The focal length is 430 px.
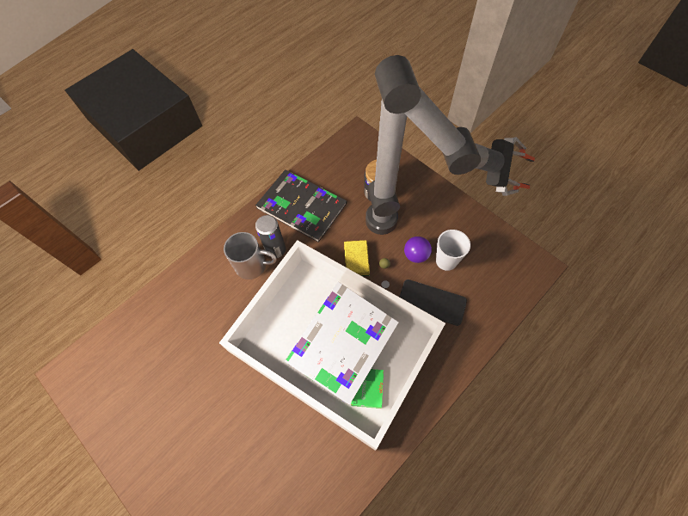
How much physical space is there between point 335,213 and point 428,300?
33.5cm

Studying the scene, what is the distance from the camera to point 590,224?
86.29 inches

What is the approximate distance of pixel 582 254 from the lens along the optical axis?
212.2 cm

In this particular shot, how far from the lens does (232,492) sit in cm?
89.0

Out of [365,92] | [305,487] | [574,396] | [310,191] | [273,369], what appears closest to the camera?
[305,487]

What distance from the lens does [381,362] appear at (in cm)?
99.4

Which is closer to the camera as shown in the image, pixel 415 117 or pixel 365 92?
pixel 415 117

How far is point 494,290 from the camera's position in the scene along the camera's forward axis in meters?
1.07

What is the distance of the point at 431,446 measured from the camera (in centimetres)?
176.6

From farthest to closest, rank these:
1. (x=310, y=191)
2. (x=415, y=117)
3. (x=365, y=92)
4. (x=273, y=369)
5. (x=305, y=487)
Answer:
(x=365, y=92) > (x=310, y=191) > (x=273, y=369) > (x=305, y=487) > (x=415, y=117)

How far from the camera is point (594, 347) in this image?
1922mm

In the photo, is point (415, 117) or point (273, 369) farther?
point (273, 369)

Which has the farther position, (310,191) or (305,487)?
(310,191)

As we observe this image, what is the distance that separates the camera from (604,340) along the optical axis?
6.341ft

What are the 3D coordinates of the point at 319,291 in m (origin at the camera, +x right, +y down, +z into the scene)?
(-0.061, 0.082, 1.075)

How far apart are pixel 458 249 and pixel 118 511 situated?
1668mm

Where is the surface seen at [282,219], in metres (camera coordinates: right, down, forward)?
(-0.164, -0.102, 1.155)

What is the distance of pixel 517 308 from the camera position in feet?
3.42

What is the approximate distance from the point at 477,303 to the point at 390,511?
107.5 centimetres

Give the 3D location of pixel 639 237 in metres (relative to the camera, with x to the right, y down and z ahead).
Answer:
(1.467, -0.100, 2.152)

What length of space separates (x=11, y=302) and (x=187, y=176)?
3.426 feet

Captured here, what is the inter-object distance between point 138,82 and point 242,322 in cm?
202.0

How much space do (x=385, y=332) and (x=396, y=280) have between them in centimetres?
19.0
